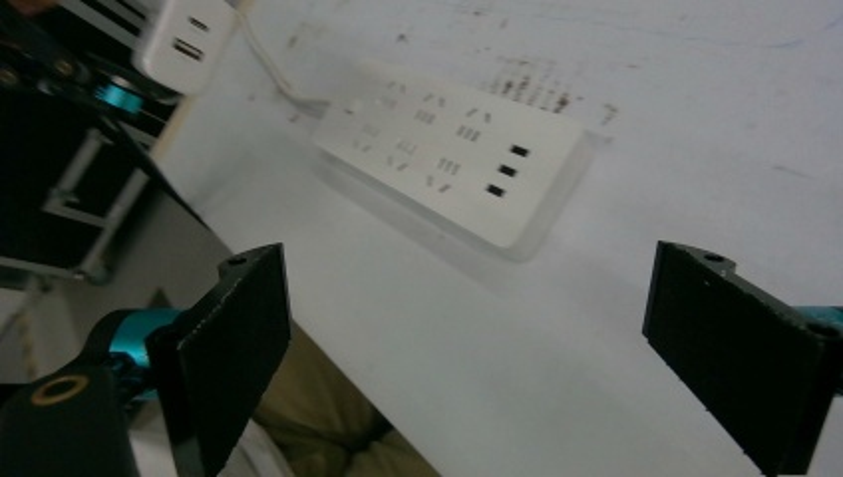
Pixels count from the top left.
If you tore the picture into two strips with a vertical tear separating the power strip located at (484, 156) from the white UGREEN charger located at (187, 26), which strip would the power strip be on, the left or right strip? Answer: Right
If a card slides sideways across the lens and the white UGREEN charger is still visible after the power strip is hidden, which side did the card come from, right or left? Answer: Right
